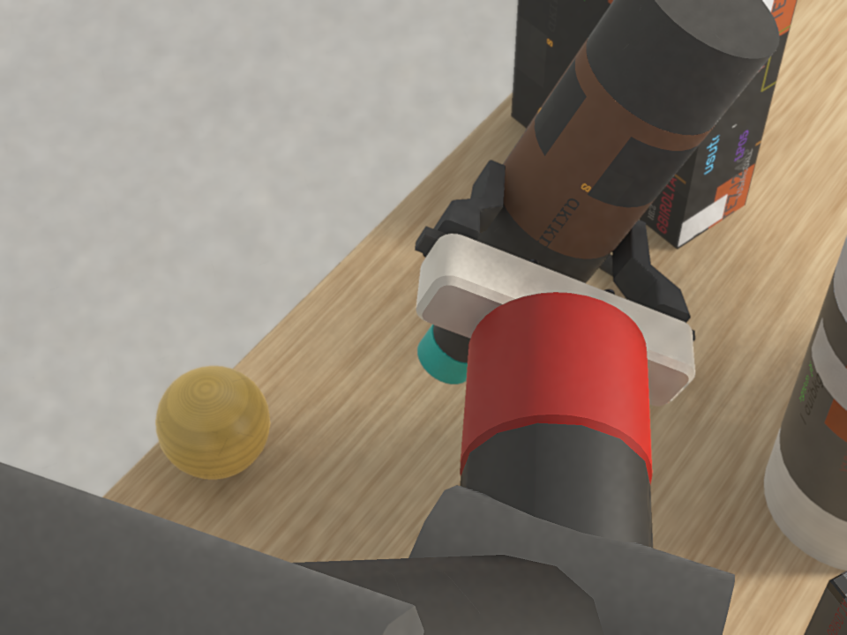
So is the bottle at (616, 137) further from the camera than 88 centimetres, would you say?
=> nope
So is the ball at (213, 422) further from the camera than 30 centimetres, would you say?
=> yep
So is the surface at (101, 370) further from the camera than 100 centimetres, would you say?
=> yep
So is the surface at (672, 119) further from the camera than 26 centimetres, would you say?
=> yep
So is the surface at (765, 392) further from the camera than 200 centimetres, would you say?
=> nope
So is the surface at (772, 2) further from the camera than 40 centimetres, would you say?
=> yep
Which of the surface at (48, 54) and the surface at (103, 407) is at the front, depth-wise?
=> surface at (103, 407)
